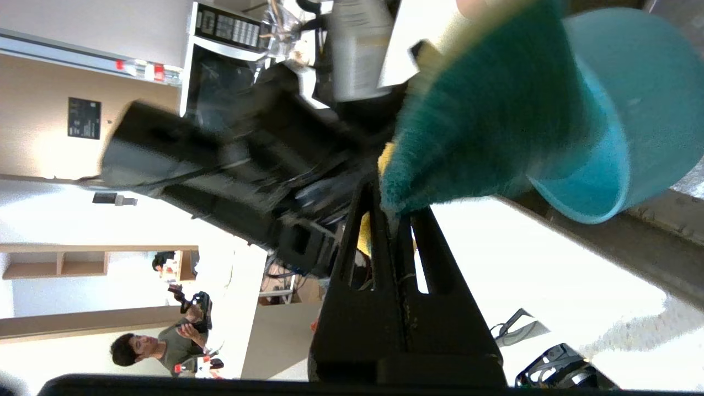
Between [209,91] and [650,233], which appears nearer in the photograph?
[650,233]

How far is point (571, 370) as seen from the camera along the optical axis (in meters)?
0.944

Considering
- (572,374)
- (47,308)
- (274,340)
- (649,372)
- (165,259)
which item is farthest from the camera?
(165,259)

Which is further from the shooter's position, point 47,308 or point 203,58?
point 47,308

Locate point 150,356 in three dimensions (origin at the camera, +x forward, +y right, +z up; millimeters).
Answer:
(2163, -1232, -967)

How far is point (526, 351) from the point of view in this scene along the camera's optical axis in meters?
1.030

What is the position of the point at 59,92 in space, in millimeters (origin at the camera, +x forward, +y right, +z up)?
(2471, -2039, 733)

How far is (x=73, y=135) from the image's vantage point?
2633 millimetres

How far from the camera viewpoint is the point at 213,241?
1640 mm

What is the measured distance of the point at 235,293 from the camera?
1561 millimetres

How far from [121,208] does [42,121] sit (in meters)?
0.839

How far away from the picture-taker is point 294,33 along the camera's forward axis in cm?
103.4

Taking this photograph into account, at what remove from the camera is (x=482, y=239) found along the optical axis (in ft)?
1.514

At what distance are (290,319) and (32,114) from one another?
2311 millimetres

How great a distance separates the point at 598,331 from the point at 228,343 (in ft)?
5.097

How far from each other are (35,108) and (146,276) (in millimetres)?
2479

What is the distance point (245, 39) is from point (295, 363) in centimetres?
145.2

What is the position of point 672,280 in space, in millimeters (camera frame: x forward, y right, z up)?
(310, 282, -73)

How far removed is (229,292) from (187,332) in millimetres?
1053

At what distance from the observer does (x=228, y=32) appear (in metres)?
1.106

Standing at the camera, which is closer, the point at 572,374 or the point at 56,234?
the point at 572,374

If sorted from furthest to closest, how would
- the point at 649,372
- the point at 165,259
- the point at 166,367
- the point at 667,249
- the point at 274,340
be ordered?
the point at 165,259 → the point at 166,367 → the point at 274,340 → the point at 667,249 → the point at 649,372

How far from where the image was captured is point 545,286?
0.383 meters
